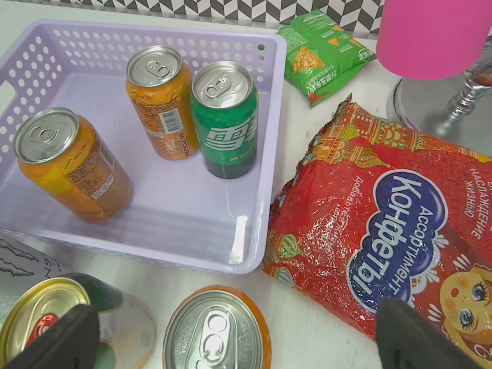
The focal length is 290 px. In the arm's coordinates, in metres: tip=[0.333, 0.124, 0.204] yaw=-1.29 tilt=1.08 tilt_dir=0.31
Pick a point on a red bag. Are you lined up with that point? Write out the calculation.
Red bag: pixel (400, 215)
Going straight down, the gripper lands at: (230, 334)
Offset right in the picture ≈ 0.149 m
Offset up in the picture ≈ 0.090 m
Picture right, in the arm's axes = (cos(yaw), sin(yaw)) = (cos(-1.29), sin(-1.29)) = (0.277, -0.961)
Picture up, in the arm's axes = (-sin(yaw), cos(yaw)) = (0.961, 0.277)
Move = offset right × picture right + offset up × picture up = 0.149 × (0.277, -0.961) + 0.090 × (0.961, 0.277) = (0.128, -0.118) m
New position = tip + move = (0.333, 0.124) + (0.128, -0.118) = (0.461, 0.006) m
Length of the move = √(0.128² + (-0.118)²) = 0.174 m
Lined up (within 0.02 m)? 0.174 ≥ 0.02, so no
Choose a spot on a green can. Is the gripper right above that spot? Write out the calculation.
Green can: pixel (224, 94)
Going straight down, the gripper lands at: (230, 334)
Offset right in the picture ≈ -0.002 m
Offset up in the picture ≈ 0.168 m
Picture right, in the arm's axes = (cos(yaw), sin(yaw)) = (cos(-1.29), sin(-1.29)) = (0.277, -0.961)
Picture up, in the arm's axes = (-sin(yaw), cos(yaw)) = (0.961, 0.277)
Move = offset right × picture right + offset up × picture up = -0.002 × (0.277, -0.961) + 0.168 × (0.961, 0.277) = (0.161, 0.048) m
New position = tip + move = (0.333, 0.124) + (0.161, 0.048) = (0.494, 0.172) m
Length of the move = √(0.161² + 0.048²) = 0.168 m
Lined up (within 0.02 m)? 0.168 ≥ 0.02, so no
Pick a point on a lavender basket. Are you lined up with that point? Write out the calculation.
Lavender basket: pixel (195, 219)
Going straight down, the gripper lands at: (230, 334)
Offset right in the picture ≈ -0.039 m
Offset up in the picture ≈ 0.107 m
Picture right, in the arm's axes = (cos(yaw), sin(yaw)) = (cos(-1.29), sin(-1.29)) = (0.277, -0.961)
Picture up, in the arm's axes = (-sin(yaw), cos(yaw)) = (0.961, 0.277)
Move = offset right × picture right + offset up × picture up = -0.039 × (0.277, -0.961) + 0.107 × (0.961, 0.277) = (0.092, 0.067) m
New position = tip + move = (0.333, 0.124) + (0.092, 0.067) = (0.425, 0.191) m
Length of the move = √(0.092² + 0.067²) = 0.114 m
Lined up (within 0.02 m)? 0.114 ≥ 0.02, so no
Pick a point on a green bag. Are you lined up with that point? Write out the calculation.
Green bag: pixel (325, 56)
Going straight down, the gripper lands at: (230, 334)
Offset right in the picture ≈ 0.131 m
Offset up in the picture ≈ 0.310 m
Picture right, in the arm's axes = (cos(yaw), sin(yaw)) = (cos(-1.29), sin(-1.29)) = (0.277, -0.961)
Picture up, in the arm's axes = (-sin(yaw), cos(yaw)) = (0.961, 0.277)
Move = offset right × picture right + offset up × picture up = 0.131 × (0.277, -0.961) + 0.310 × (0.961, 0.277) = (0.334, -0.040) m
New position = tip + move = (0.333, 0.124) + (0.334, -0.040) = (0.667, 0.084) m
Length of the move = √(0.334² + (-0.040)²) = 0.336 m
Lined up (within 0.02 m)? 0.336 ≥ 0.02, so no
